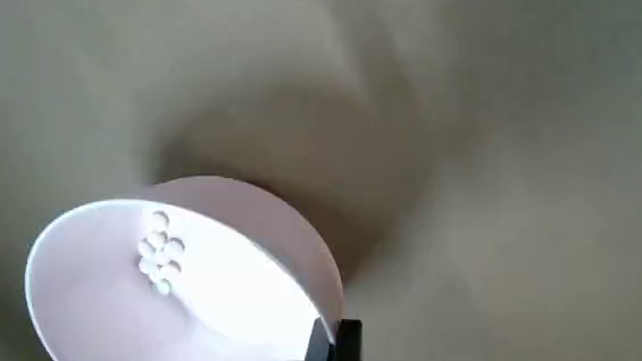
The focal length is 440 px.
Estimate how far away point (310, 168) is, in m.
0.180
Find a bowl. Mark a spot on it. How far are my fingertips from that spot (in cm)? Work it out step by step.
Where the fingertips would meet: at (340, 338), depth: about 15.6 cm
Bowl: at (267, 213), depth: about 14.6 cm
Forward = object depth - fingertip depth = 14.6 - 15.6 = -1.0 cm
Right of the fingertips: about -2.4 cm
Down from the fingertips: about -4.5 cm
Total distance = sqrt(forward^2 + right^2 + down^2) = sqrt((-1.0)^2 + (-2.4)^2 + (-4.5)^2) = 5.2 cm
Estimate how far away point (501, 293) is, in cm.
19.5
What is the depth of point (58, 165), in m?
0.196
